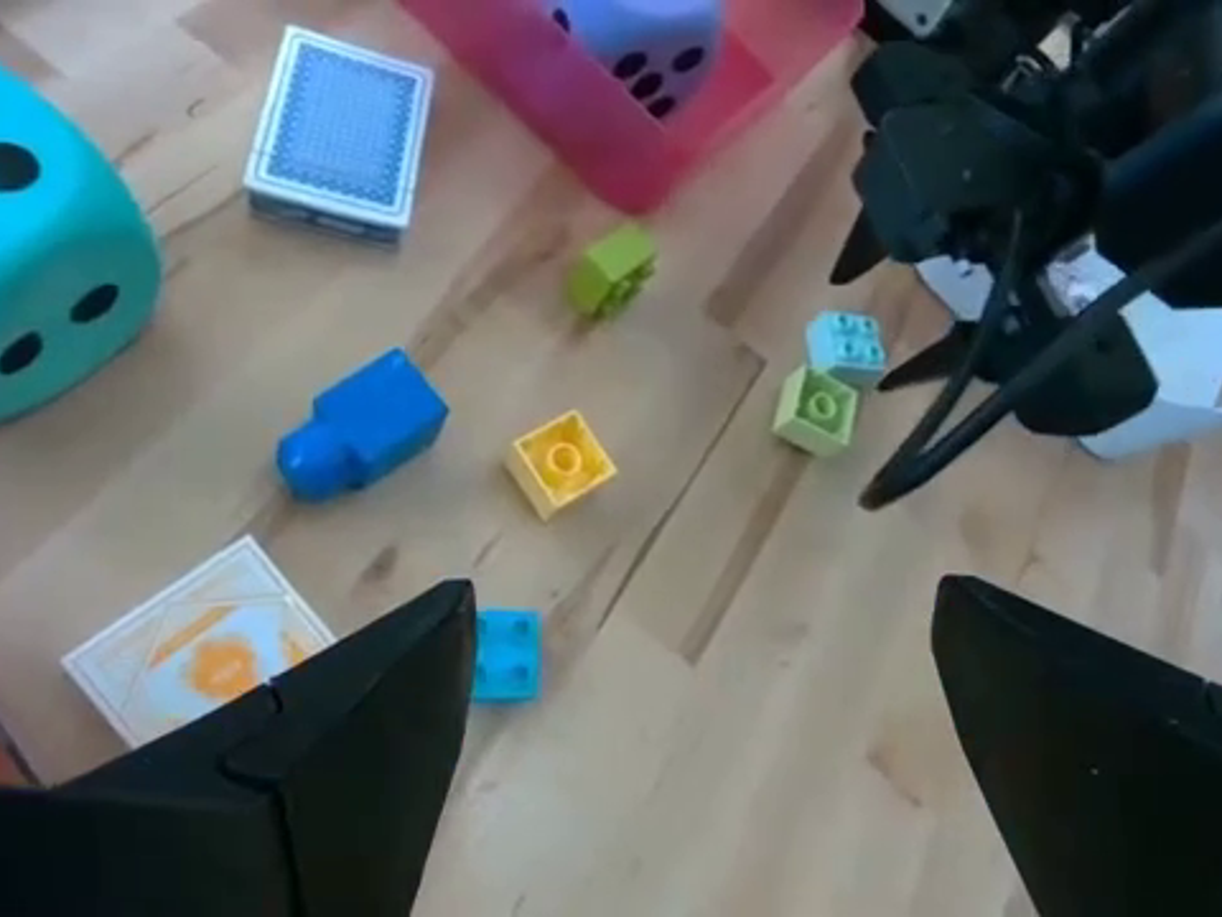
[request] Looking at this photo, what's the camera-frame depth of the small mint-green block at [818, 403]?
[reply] 0.40 metres.
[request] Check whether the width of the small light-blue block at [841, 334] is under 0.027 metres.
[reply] No.
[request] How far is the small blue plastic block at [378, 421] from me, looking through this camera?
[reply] 0.30 metres.
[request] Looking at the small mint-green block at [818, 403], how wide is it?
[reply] 0.04 metres.
